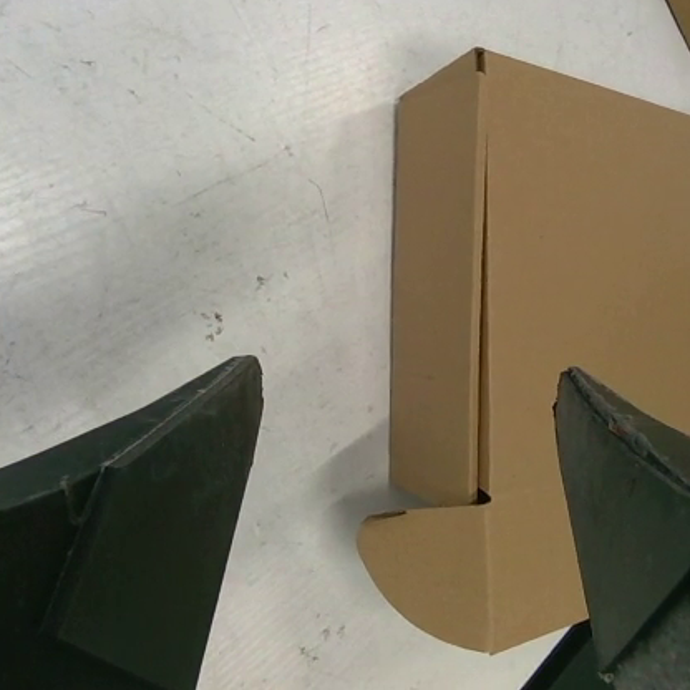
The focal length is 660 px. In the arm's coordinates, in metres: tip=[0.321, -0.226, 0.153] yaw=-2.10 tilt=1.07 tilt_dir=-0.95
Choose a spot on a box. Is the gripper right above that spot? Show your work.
Box: pixel (599, 229)
Spot straight below the gripper: (215, 356)
Gap right in the picture ≈ 0.155 m
Gap up in the picture ≈ 0.058 m
Picture right, in the arm's axes = (cos(yaw), sin(yaw)) = (cos(-2.10), sin(-2.10)) = (-0.505, -0.863)
Picture up, in the arm's axes = (-sin(yaw), cos(yaw)) = (0.863, -0.505)
Move = gap right × picture right + gap up × picture up = 0.155 × (-0.505, -0.863) + 0.058 × (0.863, -0.505) = (-0.028, -0.163) m
New position = tip + move = (0.321, -0.226) + (-0.028, -0.163) = (0.293, -0.389) m
Length of the move = √((-0.028)² + (-0.163)²) = 0.165 m
Lined up (within 0.02 m)? 0.165 ≥ 0.02, so no
